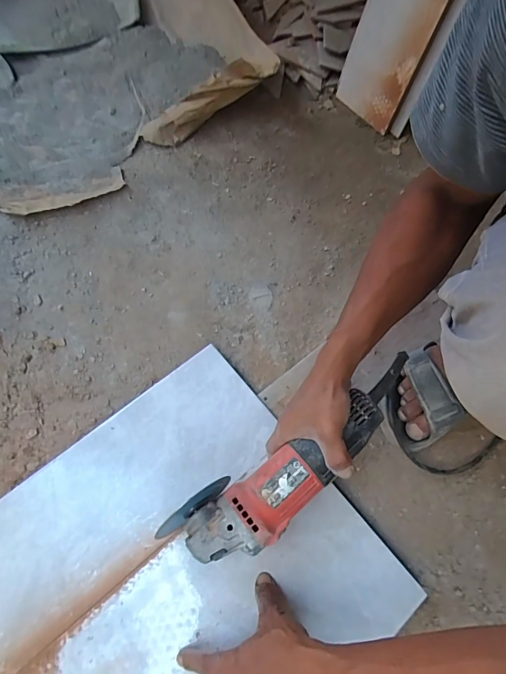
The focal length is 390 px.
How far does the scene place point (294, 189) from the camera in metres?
0.730

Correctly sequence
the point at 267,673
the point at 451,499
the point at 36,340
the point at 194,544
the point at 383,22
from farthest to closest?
1. the point at 383,22
2. the point at 36,340
3. the point at 451,499
4. the point at 194,544
5. the point at 267,673

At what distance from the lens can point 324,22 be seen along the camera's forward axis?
85.9cm

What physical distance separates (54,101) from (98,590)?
947mm

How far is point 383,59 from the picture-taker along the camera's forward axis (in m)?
0.720

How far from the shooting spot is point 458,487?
0.496m

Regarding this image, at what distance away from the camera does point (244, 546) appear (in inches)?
15.06

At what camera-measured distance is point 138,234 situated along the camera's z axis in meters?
0.683

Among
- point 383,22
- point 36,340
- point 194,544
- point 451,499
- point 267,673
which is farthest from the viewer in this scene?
point 383,22

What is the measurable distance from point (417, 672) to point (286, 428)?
21.6 cm

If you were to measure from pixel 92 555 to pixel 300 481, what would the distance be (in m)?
0.261

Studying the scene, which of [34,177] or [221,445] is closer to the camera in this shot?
[221,445]

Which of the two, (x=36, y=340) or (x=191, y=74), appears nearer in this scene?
(x=36, y=340)

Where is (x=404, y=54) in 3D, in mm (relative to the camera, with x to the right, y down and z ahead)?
(277, -515, 681)

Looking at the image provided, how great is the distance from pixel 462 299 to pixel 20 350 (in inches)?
23.72

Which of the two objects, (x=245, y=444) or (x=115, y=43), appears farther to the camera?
(x=115, y=43)

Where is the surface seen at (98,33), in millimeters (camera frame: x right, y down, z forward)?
(-369, -729, 915)

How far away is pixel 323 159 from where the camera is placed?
76.5cm

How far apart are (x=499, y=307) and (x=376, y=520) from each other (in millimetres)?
385

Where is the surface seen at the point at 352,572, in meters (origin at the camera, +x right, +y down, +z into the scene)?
(0.112, 0.264, 0.438)

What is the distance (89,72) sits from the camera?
88.7 cm

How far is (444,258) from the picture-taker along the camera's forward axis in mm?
383

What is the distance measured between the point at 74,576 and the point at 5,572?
0.257 feet
